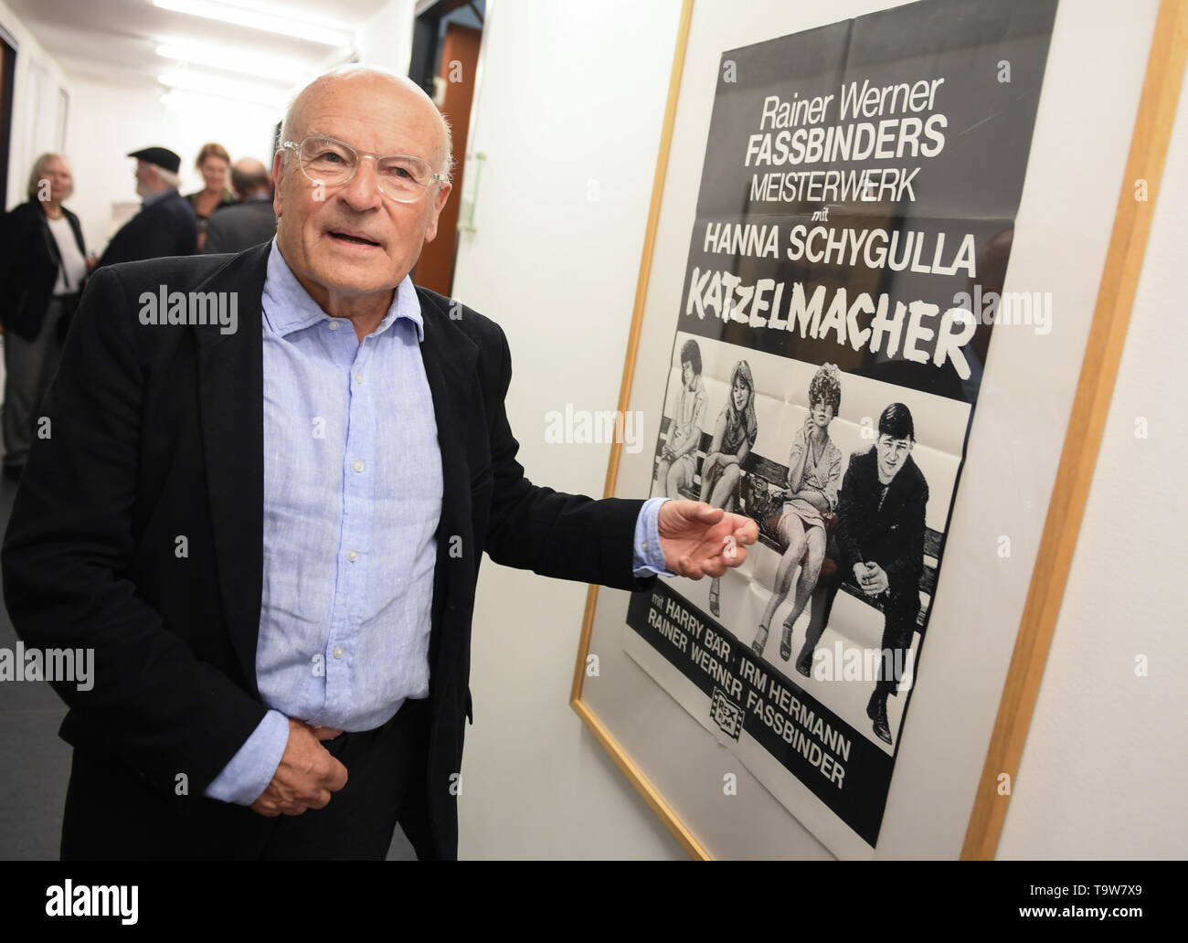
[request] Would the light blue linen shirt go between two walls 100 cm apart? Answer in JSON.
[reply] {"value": true}
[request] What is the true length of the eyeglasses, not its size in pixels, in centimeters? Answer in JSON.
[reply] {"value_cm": 14.1}
